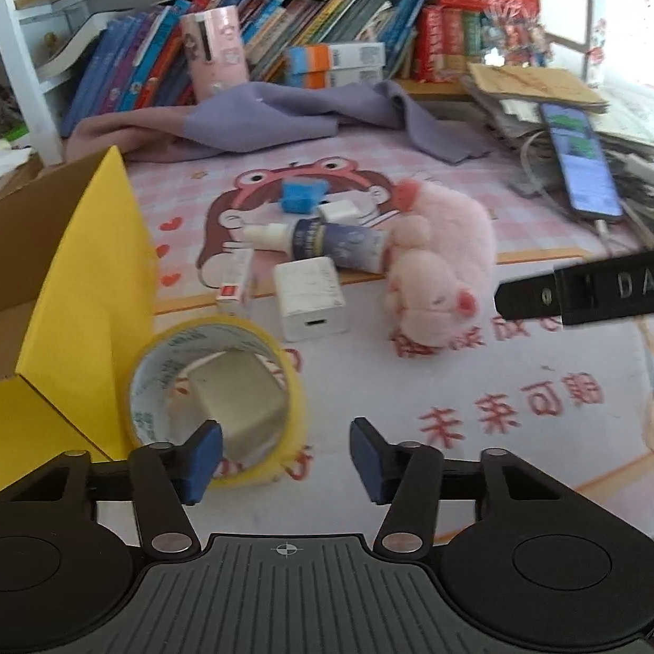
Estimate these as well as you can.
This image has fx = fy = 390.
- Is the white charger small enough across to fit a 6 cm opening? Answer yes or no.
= yes
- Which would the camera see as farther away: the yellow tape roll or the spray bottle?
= spray bottle
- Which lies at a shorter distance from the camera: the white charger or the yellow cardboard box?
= yellow cardboard box
